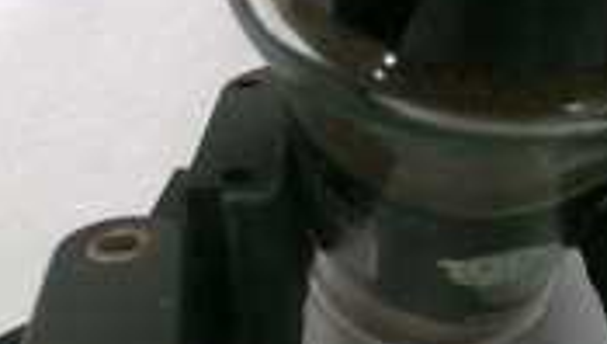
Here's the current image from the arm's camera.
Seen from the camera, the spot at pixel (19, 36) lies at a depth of 15 centimeters.
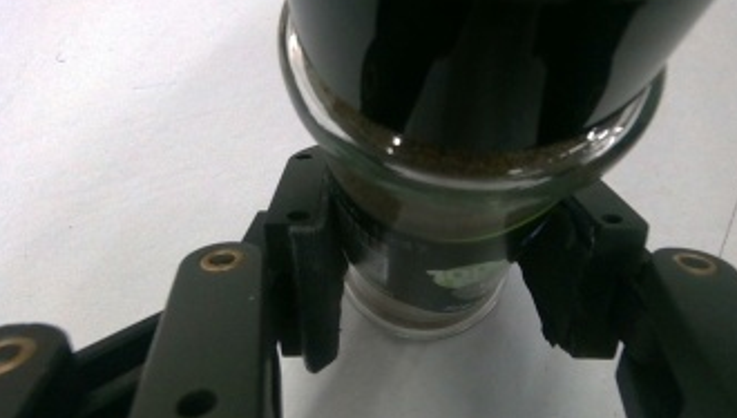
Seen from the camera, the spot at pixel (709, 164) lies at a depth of 13 centimeters.
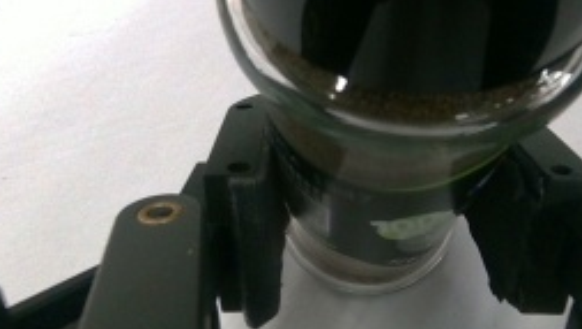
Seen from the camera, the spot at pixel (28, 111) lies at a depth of 14 centimeters.
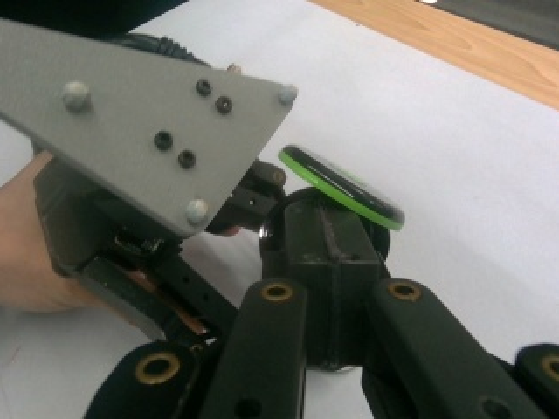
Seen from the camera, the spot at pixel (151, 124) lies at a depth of 9 centimeters.
